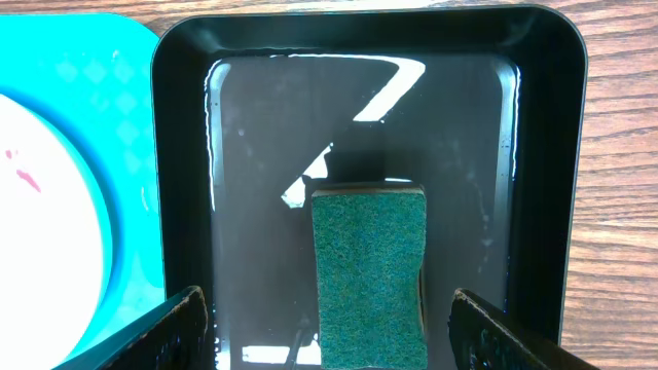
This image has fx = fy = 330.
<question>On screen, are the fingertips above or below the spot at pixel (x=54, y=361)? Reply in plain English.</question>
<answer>The fingertips appear above the spot at pixel (x=54, y=361) in the shot.</answer>
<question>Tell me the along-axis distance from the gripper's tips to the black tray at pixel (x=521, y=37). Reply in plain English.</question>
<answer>The along-axis distance from the fingertips to the black tray works out to 3.8 inches.</answer>
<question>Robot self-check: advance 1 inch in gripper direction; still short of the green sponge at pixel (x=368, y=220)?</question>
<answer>yes</answer>
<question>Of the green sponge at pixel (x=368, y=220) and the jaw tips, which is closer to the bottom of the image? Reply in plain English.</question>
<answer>The jaw tips are nearer the bottom of the image than the green sponge at pixel (x=368, y=220).</answer>
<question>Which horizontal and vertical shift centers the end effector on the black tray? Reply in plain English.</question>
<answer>The planar move that aligns the end effector with the black tray is 3.5 inches right and 2.7 inches up.</answer>
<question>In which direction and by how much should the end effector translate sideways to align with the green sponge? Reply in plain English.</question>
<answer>Relative to the jaws, the side-to-side position of the green sponge is 0.8 inches right.</answer>
